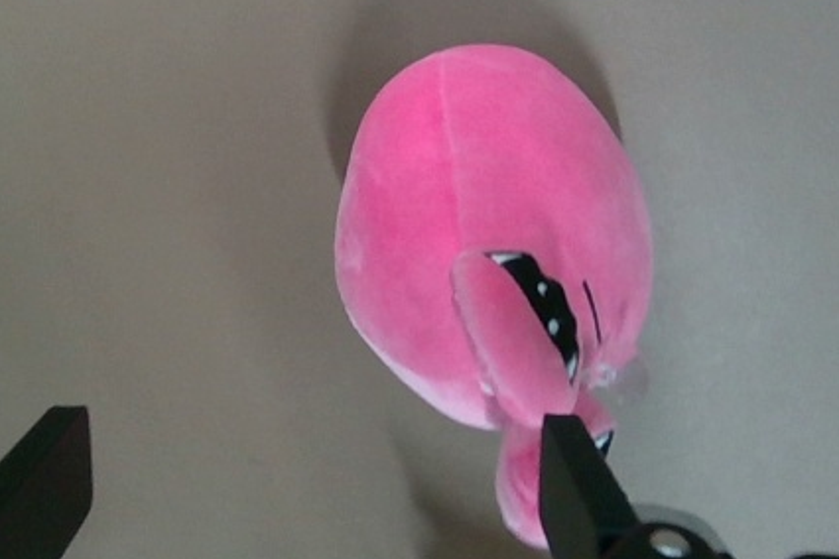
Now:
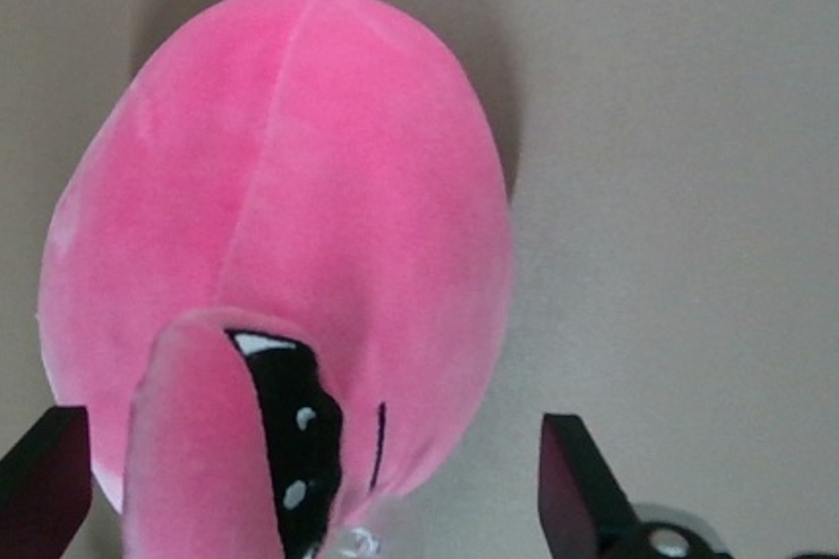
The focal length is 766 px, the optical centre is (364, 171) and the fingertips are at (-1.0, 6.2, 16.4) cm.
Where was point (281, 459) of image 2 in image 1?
[539, 308]
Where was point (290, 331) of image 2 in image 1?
[515, 248]
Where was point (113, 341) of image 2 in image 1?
[414, 302]
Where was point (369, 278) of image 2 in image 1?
[546, 209]
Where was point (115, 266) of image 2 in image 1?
[398, 260]
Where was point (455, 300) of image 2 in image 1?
[603, 204]
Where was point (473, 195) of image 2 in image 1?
[590, 140]
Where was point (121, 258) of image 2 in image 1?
[399, 254]
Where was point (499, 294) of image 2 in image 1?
[633, 195]
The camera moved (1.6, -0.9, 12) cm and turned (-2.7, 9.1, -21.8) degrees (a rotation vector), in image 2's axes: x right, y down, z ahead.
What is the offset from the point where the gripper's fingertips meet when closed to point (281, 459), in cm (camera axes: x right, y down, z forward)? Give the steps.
Same point in image 1: (539, 308)
Lens distortion: small
Without the rotation = (539, 308) rotated by (2.7, -9.1, 21.8) degrees = (362, 301)
Parallax in y = 301 − 459 = -158 px
Pixels from centre = 301 − 171 = 130 px
Depth = (focal length × move down − pixels from centre × move ahead) / parallax = (766 × (-0.9) − 130 × 12) / (-158) = (-689.4 − 1560) / (-158) = -2249.4 / (-158) = 14.2 cm
Right of the camera = (x − centre x) × depth / focal length = (281 − 364) × 14.2 / 766 = -1.5 cm
Down from the camera = (y − centre y) × depth / focal length = (459 − 171) × 14.2 / 766 = 5.3 cm
From the fingertips = (right, down, depth) − fingertips = (-1.5, 5.3, 14.2) − (-1.0, 6.2, 16.4) = (-0.5, -0.9, -2.2) cm
If I closed now, would that point be between the fingertips? maybe
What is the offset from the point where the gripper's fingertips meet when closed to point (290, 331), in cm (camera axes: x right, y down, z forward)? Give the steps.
Same point in image 1: (515, 248)
Lens distortion: small
Without the rotation = (515, 248) rotated by (2.7, -9.1, 21.8) degrees = (362, 238)
Parallax in y = 238 − 331 = -93 px
Pixels from centre = 238 − 171 = 67 px
Depth = (focal length × move down − pixels from centre × move ahead) / parallax = (766 × (-0.9) − 67 × 12) / (-93) = (-689.4 − 804) / (-93) = -1493.4 / (-93) = 16.1 cm
Right of the camera = (x − centre x) × depth / focal length = (290 − 364) × 16.1 / 766 = -1.6 cm
Down from the camera = (y − centre y) × depth / focal length = (331 − 171) × 16.1 / 766 = 3.4 cm
From the fingertips = (right, down, depth) − fingertips = (-1.6, 3.4, 16.1) − (-1.0, 6.2, 16.4) = (-0.6, -2.8, -0.3) cm
If I closed now, would that point be between the fingertips? no
